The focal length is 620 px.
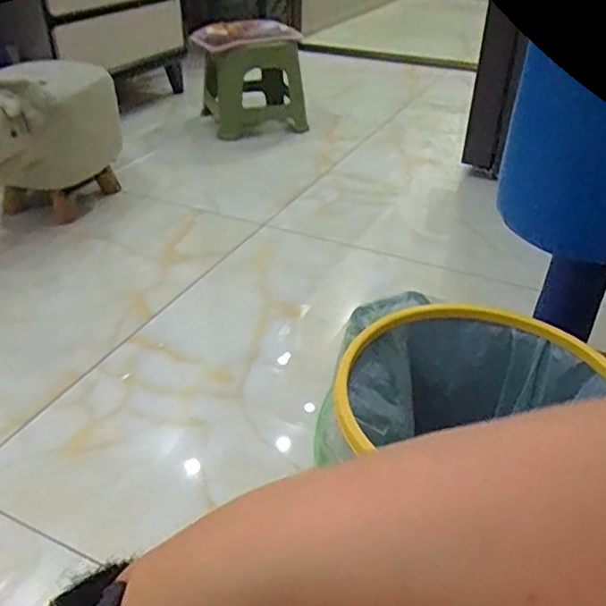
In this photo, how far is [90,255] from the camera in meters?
1.235

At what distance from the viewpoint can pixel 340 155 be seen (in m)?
1.735

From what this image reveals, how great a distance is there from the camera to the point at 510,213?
0.748m

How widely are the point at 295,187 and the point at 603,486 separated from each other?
62.42 inches

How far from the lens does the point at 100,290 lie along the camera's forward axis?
1135 mm

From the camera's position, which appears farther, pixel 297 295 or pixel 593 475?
pixel 297 295

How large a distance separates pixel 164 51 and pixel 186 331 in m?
1.348

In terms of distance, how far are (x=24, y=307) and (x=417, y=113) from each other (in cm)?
153.0

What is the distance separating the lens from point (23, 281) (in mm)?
1126

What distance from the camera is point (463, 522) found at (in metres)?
0.111

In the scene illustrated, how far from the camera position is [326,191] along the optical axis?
1519mm

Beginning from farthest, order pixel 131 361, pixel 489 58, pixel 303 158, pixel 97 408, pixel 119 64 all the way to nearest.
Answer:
pixel 119 64 > pixel 303 158 > pixel 489 58 > pixel 131 361 > pixel 97 408

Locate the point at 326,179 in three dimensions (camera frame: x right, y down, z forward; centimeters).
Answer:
(6.1, -31.7, 158.0)

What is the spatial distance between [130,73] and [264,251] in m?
1.070

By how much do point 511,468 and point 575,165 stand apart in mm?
691

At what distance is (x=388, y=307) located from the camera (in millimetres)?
589

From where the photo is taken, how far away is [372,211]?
4.947 feet

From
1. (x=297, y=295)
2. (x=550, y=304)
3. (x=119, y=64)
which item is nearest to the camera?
(x=550, y=304)

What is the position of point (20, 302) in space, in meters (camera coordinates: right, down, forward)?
(-0.492, -0.001, 1.072)

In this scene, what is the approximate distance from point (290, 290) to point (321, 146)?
2.472 ft

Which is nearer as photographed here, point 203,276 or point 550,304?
point 550,304

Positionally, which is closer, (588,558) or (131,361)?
(588,558)

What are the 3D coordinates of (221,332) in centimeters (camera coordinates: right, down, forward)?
(-16.3, 5.8, 122.9)
